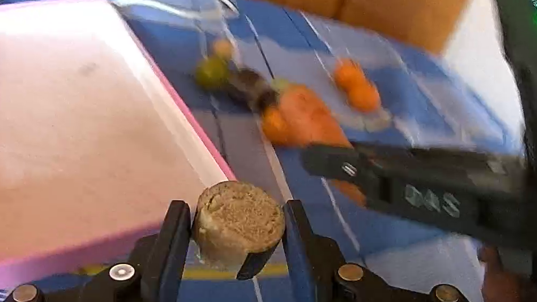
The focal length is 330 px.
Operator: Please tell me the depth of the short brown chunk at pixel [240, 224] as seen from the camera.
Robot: Maybe 0.11 m.
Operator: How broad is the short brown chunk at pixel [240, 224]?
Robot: Best guess: 0.03 m.
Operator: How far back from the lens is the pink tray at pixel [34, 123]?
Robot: About 0.22 m from the camera.
